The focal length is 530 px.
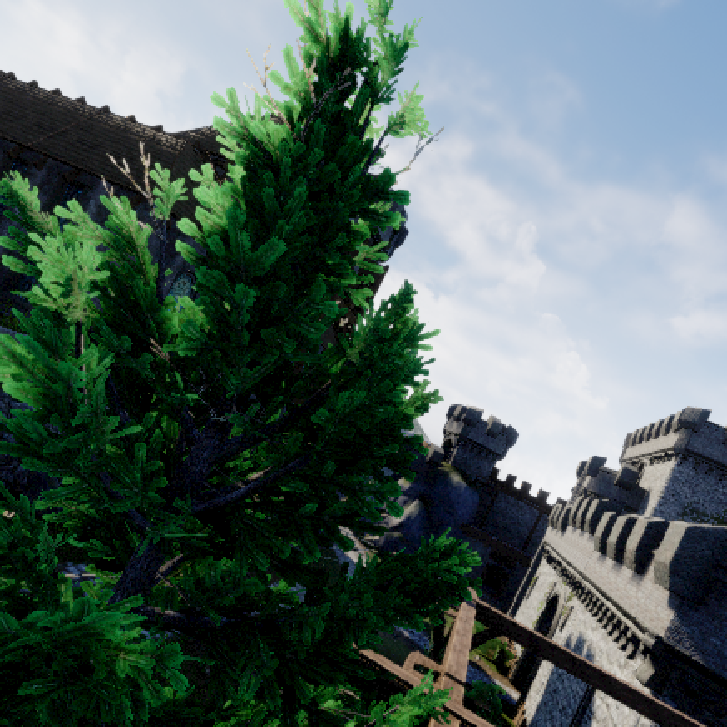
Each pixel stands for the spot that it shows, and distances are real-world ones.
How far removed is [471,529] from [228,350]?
5492cm

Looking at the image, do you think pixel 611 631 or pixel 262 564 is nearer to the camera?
pixel 262 564

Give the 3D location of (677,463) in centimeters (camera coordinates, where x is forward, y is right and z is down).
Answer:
(4368, 2604, 841)

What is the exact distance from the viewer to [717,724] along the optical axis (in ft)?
40.8

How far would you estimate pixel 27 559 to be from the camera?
1.24 meters

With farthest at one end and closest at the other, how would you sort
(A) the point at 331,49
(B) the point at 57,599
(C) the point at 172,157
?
1. (C) the point at 172,157
2. (A) the point at 331,49
3. (B) the point at 57,599

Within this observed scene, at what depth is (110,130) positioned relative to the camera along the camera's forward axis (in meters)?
22.2

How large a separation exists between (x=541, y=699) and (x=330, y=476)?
27.4m

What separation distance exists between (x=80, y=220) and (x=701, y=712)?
17.0m

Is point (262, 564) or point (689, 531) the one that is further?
point (689, 531)

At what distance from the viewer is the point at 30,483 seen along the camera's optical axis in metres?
16.7

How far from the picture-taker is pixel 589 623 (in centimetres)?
2229

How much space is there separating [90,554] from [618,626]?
785 inches

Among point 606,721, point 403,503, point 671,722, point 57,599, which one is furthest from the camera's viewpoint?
point 403,503

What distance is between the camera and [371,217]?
2869mm

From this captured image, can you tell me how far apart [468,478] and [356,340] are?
5752cm

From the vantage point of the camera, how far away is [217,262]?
95.5 inches

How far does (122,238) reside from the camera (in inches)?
112

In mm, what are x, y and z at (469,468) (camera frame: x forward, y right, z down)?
(59133, 11968, 11965)

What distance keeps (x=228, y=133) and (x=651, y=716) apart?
11.5 meters

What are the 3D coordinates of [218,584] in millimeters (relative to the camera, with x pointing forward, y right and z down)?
(2555, -717, 1103)

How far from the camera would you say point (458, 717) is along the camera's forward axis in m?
4.84
